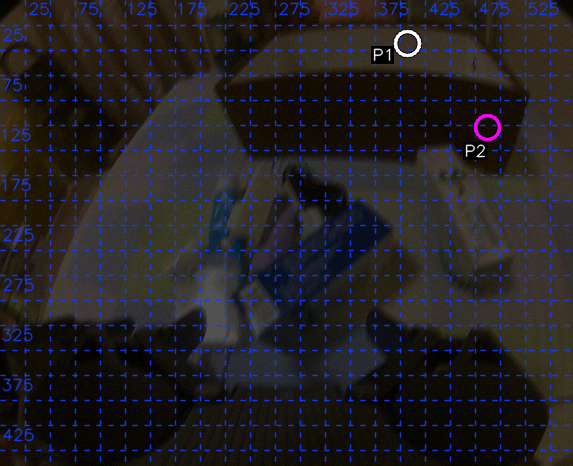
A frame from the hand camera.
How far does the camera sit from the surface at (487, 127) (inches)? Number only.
7.5
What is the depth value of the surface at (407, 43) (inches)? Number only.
12.4
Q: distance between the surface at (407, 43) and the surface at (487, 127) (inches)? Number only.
10.0
